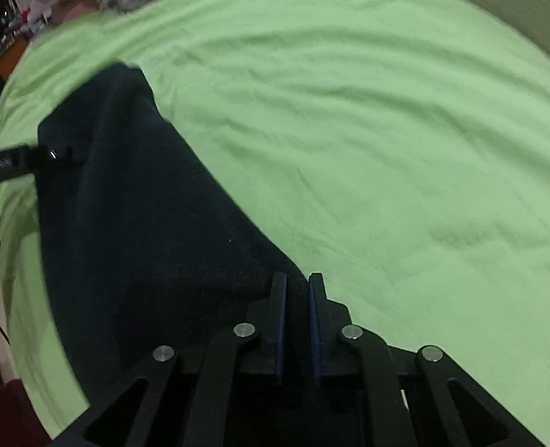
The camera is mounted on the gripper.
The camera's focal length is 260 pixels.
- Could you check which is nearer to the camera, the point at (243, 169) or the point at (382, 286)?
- The point at (382, 286)
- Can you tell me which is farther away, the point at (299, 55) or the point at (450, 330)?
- The point at (299, 55)
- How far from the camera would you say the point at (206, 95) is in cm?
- 19.3 cm
